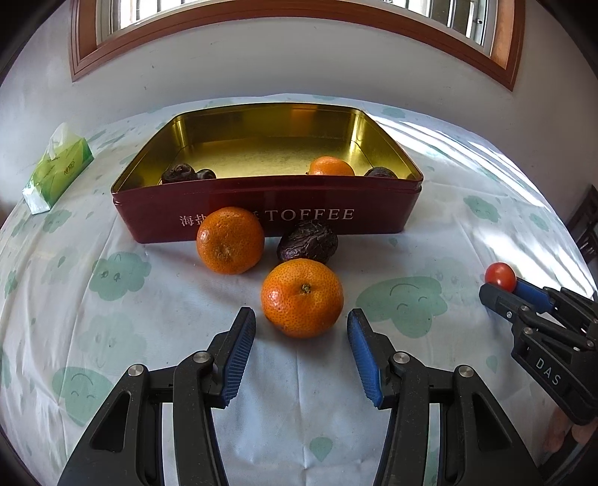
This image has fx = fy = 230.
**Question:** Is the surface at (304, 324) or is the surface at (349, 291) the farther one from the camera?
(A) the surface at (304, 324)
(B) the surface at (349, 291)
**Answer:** B

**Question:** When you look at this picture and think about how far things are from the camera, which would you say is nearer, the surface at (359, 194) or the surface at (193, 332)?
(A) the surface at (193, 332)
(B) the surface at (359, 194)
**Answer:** A

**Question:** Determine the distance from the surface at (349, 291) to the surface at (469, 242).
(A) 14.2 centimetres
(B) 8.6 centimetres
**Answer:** A

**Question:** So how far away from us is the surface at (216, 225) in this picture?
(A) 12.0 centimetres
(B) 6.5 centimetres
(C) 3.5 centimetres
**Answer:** A

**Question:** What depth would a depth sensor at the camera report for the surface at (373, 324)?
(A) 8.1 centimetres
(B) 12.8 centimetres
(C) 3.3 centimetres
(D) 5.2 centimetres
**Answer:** B

